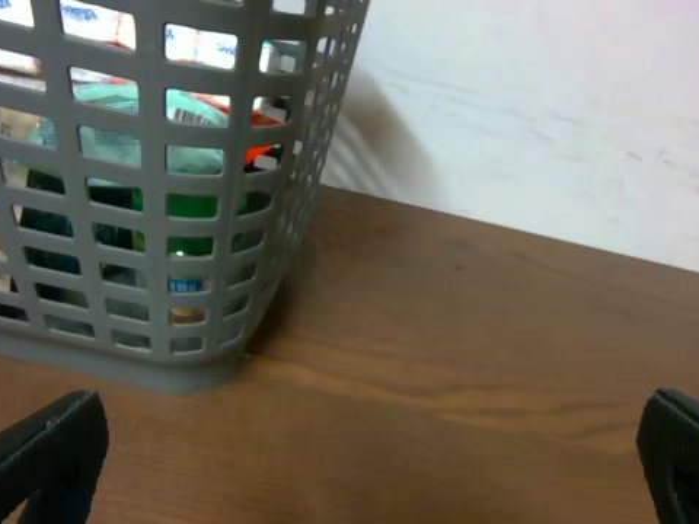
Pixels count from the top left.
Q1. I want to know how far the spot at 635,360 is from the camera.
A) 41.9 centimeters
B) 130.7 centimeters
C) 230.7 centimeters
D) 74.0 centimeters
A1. A

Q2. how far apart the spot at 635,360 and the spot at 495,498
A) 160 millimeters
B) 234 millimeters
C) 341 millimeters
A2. B

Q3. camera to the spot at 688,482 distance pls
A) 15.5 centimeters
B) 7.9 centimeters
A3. B

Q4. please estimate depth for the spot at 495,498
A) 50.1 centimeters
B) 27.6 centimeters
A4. B

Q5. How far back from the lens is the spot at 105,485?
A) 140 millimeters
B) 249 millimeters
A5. B

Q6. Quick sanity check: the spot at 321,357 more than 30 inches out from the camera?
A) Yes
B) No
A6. B

